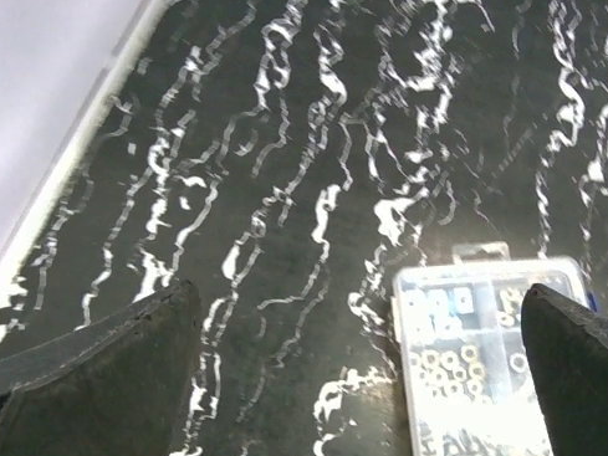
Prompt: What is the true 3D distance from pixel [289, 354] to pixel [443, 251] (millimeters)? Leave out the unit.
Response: 142

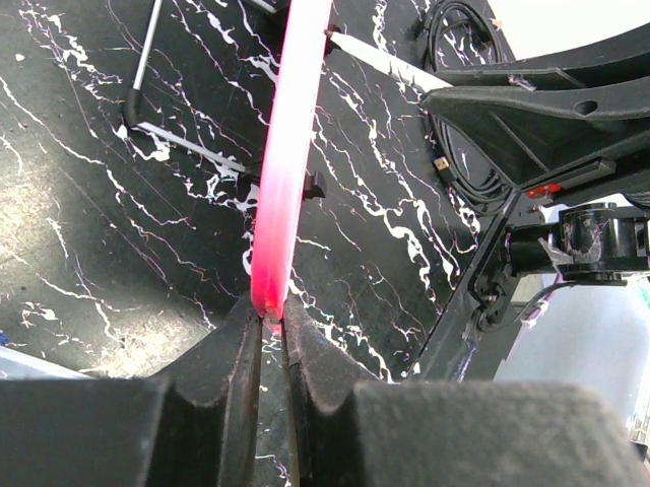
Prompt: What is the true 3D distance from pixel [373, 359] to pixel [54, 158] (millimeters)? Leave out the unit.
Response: 317

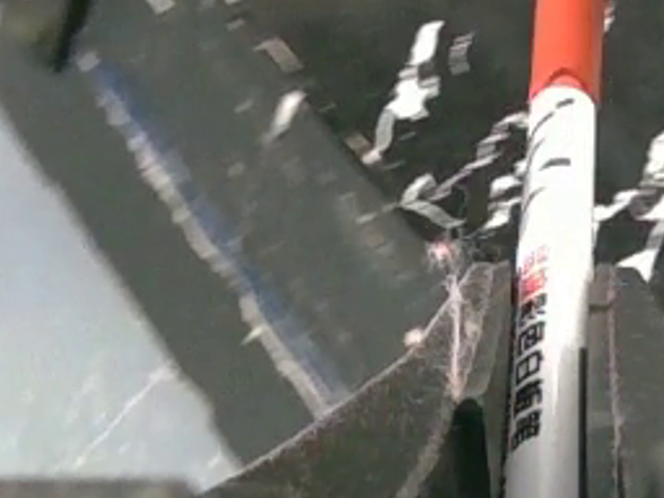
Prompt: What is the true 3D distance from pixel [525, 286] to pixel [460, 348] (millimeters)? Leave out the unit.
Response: 34

